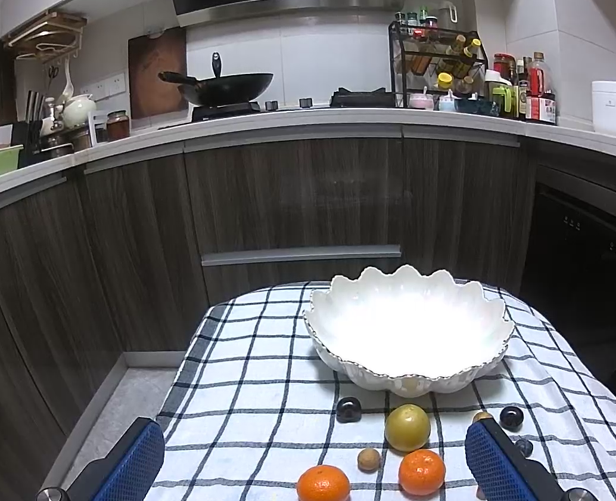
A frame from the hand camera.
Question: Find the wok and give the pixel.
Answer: (224,87)

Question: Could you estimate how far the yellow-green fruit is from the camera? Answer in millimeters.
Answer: 312 mm.

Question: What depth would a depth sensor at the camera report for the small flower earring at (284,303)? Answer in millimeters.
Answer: Small flower earring not visible.

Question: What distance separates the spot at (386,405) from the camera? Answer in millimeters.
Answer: 390 mm.

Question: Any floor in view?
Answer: Yes.

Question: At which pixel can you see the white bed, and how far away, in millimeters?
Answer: Not in view.

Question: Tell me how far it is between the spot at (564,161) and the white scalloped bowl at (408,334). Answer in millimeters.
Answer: 658 mm.

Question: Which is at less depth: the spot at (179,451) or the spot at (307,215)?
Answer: The spot at (179,451).

